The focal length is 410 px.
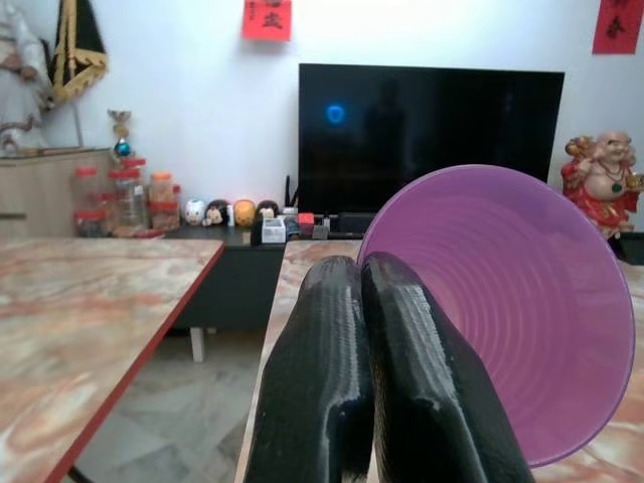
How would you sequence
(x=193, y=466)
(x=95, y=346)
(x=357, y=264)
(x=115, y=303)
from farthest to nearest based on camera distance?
(x=193, y=466) → (x=115, y=303) → (x=95, y=346) → (x=357, y=264)

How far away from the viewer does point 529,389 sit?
11.9 cm

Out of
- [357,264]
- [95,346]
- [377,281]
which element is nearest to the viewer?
[377,281]

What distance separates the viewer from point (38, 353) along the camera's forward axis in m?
0.52

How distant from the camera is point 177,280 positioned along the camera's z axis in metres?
0.77

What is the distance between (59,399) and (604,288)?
1.639ft

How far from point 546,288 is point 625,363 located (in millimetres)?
32

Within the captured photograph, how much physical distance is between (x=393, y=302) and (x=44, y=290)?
81.7 cm

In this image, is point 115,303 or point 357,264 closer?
point 357,264

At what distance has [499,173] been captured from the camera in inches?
4.72

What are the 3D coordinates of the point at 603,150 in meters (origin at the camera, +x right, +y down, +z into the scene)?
(1.119, -0.371, 1.598)

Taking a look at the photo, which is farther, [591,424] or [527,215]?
[527,215]

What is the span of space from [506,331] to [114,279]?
78.5 centimetres

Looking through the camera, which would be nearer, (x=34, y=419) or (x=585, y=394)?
(x=585, y=394)

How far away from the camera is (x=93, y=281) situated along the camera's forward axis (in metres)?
0.76

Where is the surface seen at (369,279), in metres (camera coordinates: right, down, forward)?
(0.010, 0.008, 0.086)

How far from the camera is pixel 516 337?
0.440 ft

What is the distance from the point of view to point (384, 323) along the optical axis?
0.228 feet

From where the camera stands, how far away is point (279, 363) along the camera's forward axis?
0.209ft

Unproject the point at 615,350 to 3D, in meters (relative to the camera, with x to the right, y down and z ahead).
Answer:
(0.077, 0.028, 0.105)

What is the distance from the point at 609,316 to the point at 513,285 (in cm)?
3.2

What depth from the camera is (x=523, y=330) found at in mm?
133

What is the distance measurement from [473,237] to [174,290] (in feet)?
2.17
